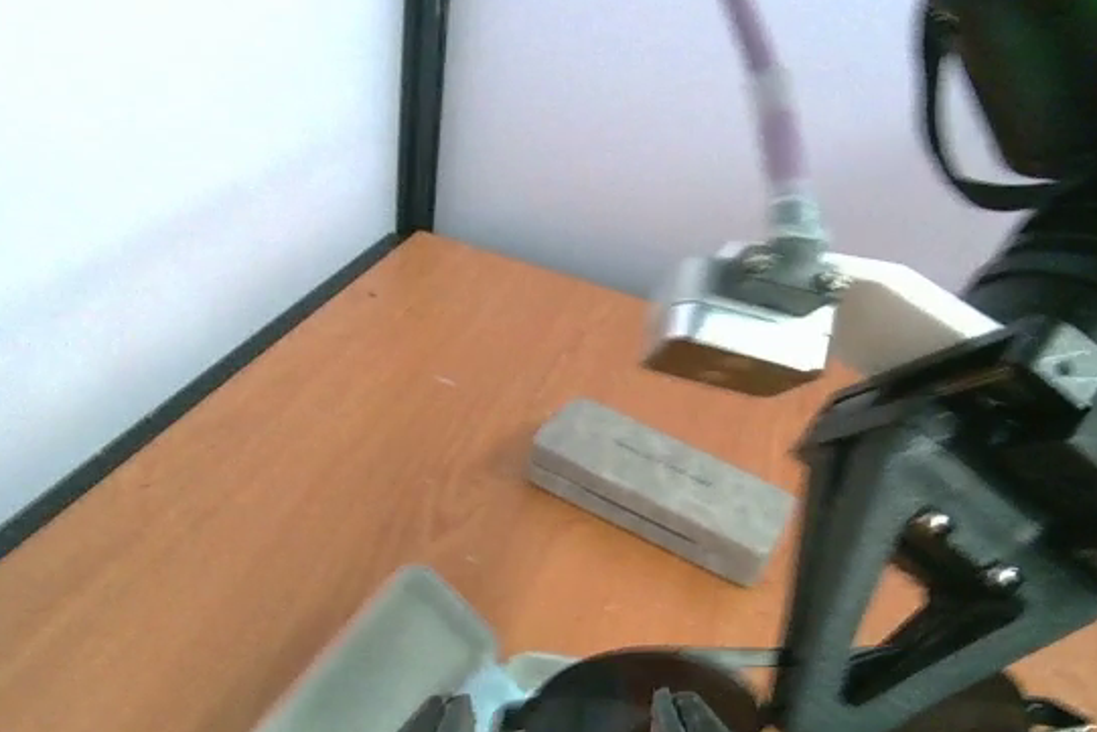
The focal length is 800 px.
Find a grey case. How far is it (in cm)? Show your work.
Location: (623, 471)
Edges: (540, 430), (775, 545)
Span in pixels = √((775 - 540)² + (545 - 430)²) = 262 px
Actual span ≈ 15.8 cm
Distance = focal length × actual span / span in pixels = 800 × 15.8 / 262 = 48.2 cm
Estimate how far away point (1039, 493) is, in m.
0.183
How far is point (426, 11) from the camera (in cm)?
67.6
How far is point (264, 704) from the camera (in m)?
0.373
